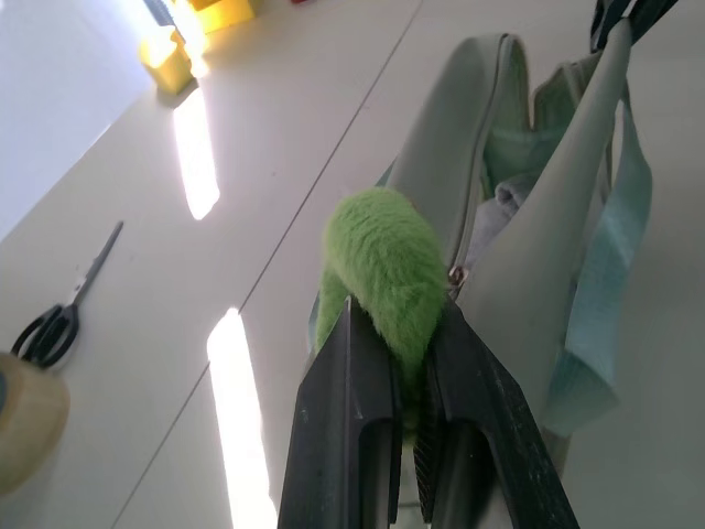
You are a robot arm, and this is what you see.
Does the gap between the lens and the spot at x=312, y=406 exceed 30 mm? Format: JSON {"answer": true}
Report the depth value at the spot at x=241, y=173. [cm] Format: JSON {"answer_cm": 47.0}
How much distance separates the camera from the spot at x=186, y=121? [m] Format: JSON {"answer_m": 0.575}
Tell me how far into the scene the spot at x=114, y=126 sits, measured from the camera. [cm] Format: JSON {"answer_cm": 64.1}
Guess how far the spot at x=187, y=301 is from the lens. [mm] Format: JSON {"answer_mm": 387}
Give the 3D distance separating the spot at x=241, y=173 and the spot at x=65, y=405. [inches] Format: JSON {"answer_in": 10.6}
